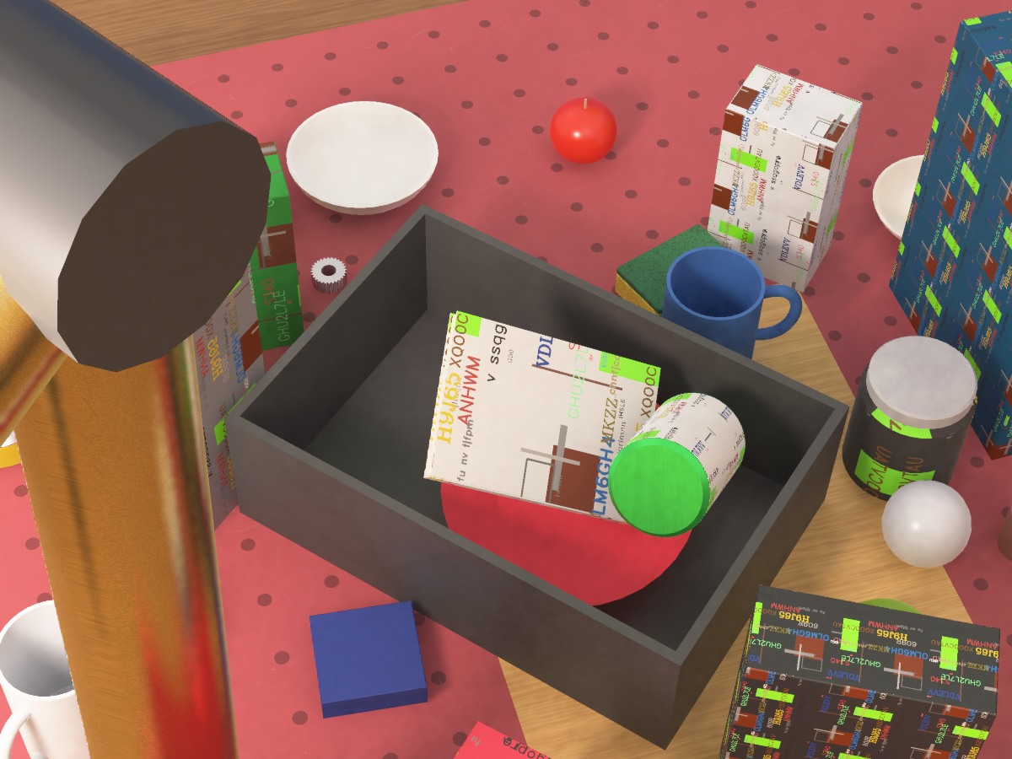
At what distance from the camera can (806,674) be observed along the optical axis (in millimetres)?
1098

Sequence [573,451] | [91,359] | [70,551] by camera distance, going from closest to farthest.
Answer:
1. [91,359]
2. [70,551]
3. [573,451]

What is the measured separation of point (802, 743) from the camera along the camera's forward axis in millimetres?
1156

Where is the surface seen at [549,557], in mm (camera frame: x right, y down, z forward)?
(32, 133, 1367)

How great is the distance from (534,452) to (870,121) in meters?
0.586

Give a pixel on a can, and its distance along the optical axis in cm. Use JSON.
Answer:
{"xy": [676, 465], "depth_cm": 126.3}

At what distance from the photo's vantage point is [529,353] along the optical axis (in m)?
1.339

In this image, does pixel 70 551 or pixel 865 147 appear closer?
pixel 70 551

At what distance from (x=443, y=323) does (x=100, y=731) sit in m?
0.698

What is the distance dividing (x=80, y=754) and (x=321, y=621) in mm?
195

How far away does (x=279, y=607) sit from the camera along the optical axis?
1378mm

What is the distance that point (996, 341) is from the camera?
1.420m

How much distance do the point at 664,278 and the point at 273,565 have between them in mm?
414

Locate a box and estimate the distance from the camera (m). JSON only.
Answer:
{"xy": [368, 659], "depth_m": 1.325}

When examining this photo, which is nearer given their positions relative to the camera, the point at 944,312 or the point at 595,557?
the point at 595,557

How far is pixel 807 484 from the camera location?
52.87 inches

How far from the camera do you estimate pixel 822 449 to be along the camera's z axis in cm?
133.3

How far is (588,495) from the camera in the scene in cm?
135.0

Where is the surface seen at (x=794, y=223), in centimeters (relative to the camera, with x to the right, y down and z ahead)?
(24.1, -13.1, 152.9)
